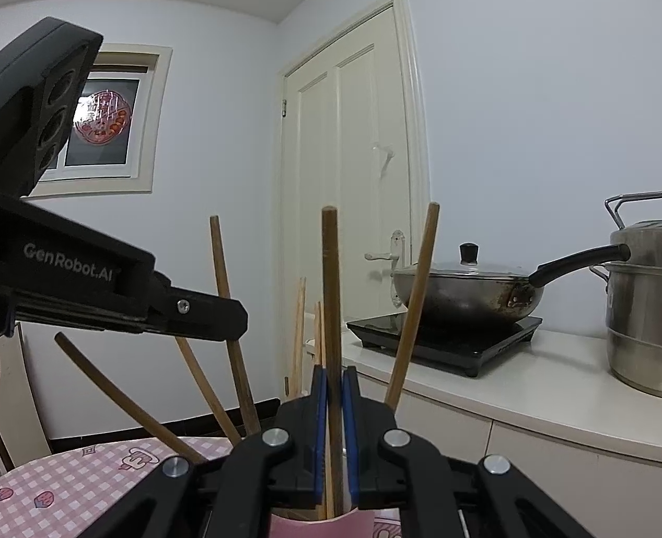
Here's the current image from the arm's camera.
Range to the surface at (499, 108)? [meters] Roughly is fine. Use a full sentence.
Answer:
Looking through the camera, the surface at (499, 108) is about 0.75m away.
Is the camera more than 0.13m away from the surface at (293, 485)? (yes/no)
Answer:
No
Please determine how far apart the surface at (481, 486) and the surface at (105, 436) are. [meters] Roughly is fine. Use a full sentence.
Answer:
The straight-line distance between the surface at (481, 486) and the surface at (105, 436) is 1.78m.
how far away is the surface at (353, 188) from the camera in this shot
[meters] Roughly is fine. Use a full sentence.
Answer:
The distance between the camera and the surface at (353, 188) comes out to 1.24m.
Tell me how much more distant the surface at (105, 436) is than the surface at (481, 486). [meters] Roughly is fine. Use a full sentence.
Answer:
Seen from the camera, the surface at (105, 436) lies further off than the surface at (481, 486) by about 1.10m.
